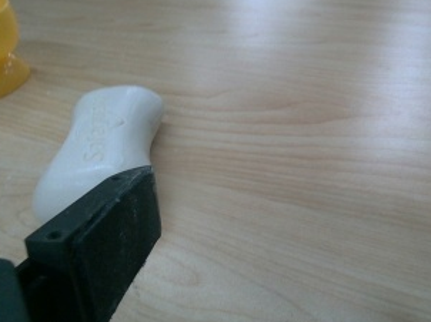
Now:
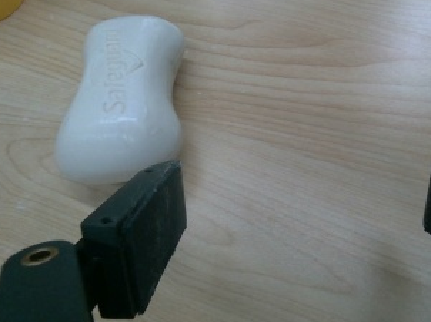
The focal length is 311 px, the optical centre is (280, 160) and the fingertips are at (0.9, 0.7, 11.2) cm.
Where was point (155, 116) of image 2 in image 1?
[130, 163]
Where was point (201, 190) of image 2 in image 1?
[171, 234]
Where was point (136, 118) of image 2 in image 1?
[112, 166]
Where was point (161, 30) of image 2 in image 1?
[144, 96]
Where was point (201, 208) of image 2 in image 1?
[171, 251]
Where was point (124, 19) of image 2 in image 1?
[111, 88]
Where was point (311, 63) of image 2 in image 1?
[278, 122]
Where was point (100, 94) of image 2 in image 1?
[82, 147]
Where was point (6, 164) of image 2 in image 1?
out of view
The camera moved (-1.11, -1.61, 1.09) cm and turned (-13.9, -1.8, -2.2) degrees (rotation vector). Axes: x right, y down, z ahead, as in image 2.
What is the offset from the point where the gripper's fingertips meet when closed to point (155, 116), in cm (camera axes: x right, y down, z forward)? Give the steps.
In image 1: (130, 163)
Lens distortion: small
With the camera's turn undone = (130, 163) rotated by (13.9, 1.8, 2.2) degrees = (139, 81)
Disparity in y = 81 - 116 = -35 px
Pixels from centre = 81 - 160 = -79 px
Depth = (focal length * move down - pixels from centre * move ahead) / disparity = (311 * (-1.61) - (-79) * 1.09) / (-35) = (-500.71 - (-86.11)) / (-35) = -414.6 / (-35) = 11.8 cm
Right of the camera = (x - centre x) * depth / focal length = (155 - 280) * 11.8 / 311 = -4.7 cm
Down from the camera = (y - centre y) * depth / focal length = (116 - 160) * 11.8 / 311 = -1.7 cm
Offset = (right, down, depth) - fingertips = (-4.7, -1.7, 11.8) - (0.9, 0.7, 11.2) = (-5.6, -2.4, 0.6) cm
Between the fingers? no
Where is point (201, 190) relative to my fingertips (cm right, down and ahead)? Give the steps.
In image 1: (171, 234)
Lens distortion: small
With the camera's turn undone = (171, 234) rotated by (13.9, 1.8, 2.2) degrees = (183, 153)
Disparity in y = 153 - 190 = -37 px
Pixels from centre = 153 - 160 = -7 px
Depth = (focal length * move down - pixels from centre * move ahead) / disparity = (311 * (-1.61) - (-7) * 1.09) / (-37) = (-500.71 - (-7.63)) / (-37) = -493.08 / (-37) = 13.3 cm
Right of the camera = (x - centre x) * depth / focal length = (201 - 280) * 13.3 / 311 = -3.4 cm
Down from the camera = (y - centre y) * depth / focal length = (190 - 160) * 13.3 / 311 = 1.3 cm
Offset = (right, down, depth) - fingertips = (-3.4, 1.3, 13.3) - (0.9, 0.7, 11.2) = (-4.3, 0.6, 2.1) cm
Between the fingers? no
